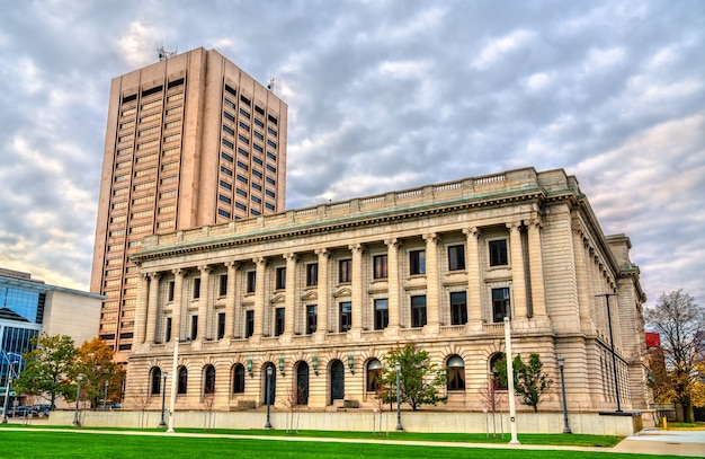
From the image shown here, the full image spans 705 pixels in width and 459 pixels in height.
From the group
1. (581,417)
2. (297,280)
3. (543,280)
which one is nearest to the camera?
(581,417)

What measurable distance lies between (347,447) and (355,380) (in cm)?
3105

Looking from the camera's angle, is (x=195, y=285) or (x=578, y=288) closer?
(x=578, y=288)

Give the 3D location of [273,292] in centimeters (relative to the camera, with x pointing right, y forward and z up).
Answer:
(-823, 6681, -654)

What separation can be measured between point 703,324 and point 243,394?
168 feet

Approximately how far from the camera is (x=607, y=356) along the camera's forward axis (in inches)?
2416

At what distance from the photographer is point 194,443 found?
29297 millimetres

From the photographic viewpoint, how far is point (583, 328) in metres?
53.1

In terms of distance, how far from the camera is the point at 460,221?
56.5 m

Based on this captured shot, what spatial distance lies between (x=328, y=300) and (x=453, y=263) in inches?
513

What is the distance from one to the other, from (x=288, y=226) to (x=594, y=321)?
3067 cm

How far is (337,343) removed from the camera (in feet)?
197

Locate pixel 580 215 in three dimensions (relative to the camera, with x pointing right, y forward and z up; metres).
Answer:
(20.10, 56.81, 1.19)

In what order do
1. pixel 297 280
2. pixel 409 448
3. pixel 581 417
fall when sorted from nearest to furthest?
pixel 409 448
pixel 581 417
pixel 297 280

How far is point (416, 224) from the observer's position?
58.6m

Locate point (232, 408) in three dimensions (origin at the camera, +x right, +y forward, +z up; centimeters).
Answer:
(-1143, 6144, -1707)

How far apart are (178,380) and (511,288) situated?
3703cm

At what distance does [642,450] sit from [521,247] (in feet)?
96.2

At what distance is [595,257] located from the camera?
65.1 metres

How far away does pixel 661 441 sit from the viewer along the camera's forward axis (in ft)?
102

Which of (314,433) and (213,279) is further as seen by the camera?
(213,279)

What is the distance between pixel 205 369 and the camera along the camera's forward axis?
223 ft

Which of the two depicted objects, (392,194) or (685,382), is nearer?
(392,194)
